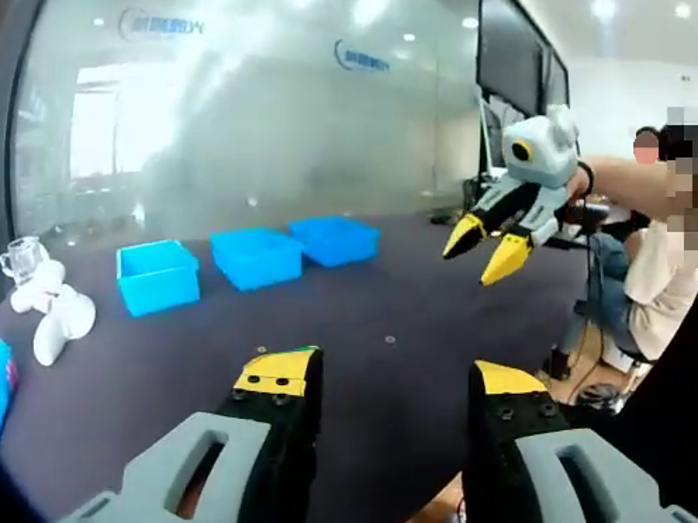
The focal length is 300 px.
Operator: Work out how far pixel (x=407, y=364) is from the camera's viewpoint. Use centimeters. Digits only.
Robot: 26.0
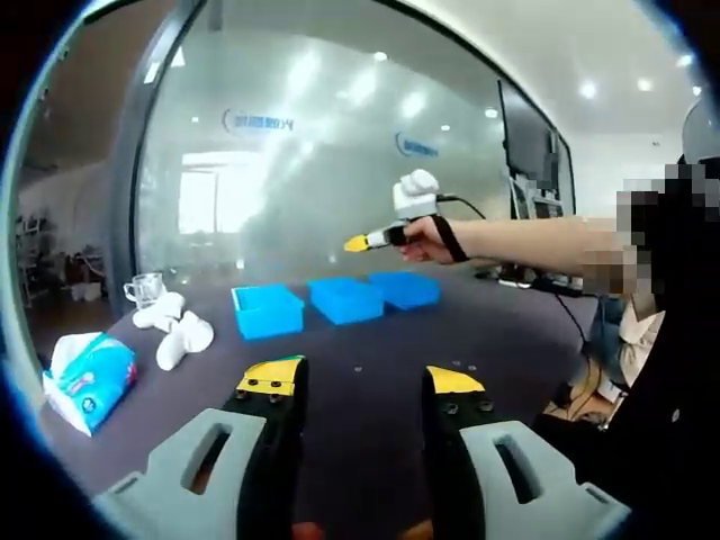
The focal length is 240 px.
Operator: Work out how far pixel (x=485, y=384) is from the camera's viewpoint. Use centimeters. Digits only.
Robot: 23.1
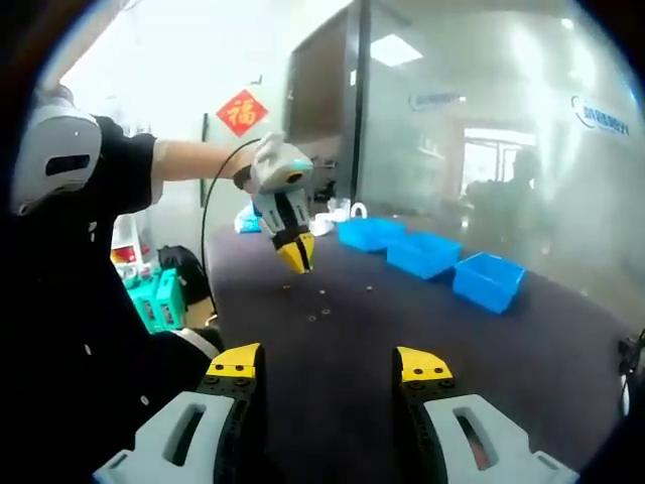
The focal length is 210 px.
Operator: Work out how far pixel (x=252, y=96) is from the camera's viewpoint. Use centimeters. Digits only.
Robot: 137.8
